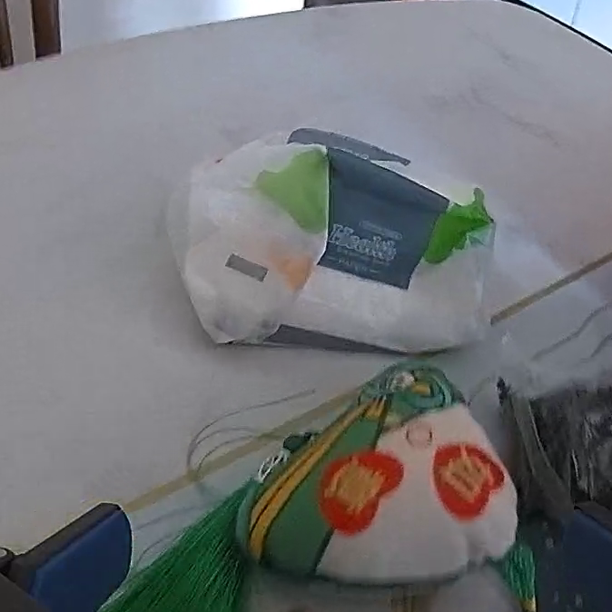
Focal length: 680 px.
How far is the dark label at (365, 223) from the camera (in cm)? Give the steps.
Actual span ~ 3.9 cm
Edge pixels: (344, 272), (390, 169)
Apparent span = sqrt((390 - 344)**2 + (272 - 169)**2) = 113 px
Distance from the camera = focal length * actual span / apparent span = 680 * 3.9 / 113 = 23.5 cm
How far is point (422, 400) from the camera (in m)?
0.18
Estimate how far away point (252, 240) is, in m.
0.22
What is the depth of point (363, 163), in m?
0.22
